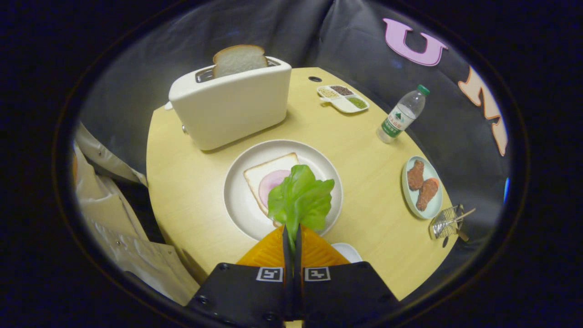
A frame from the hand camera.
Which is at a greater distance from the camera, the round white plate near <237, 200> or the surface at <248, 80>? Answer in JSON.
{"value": "round white plate near <237, 200>"}
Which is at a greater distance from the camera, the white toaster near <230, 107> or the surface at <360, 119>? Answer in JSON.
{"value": "surface at <360, 119>"}
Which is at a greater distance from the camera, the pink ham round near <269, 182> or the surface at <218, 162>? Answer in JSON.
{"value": "surface at <218, 162>"}
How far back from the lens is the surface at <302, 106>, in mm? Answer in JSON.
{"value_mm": 383}
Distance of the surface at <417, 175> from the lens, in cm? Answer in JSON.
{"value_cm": 30.9}
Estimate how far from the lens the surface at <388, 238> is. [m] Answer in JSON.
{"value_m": 0.249}
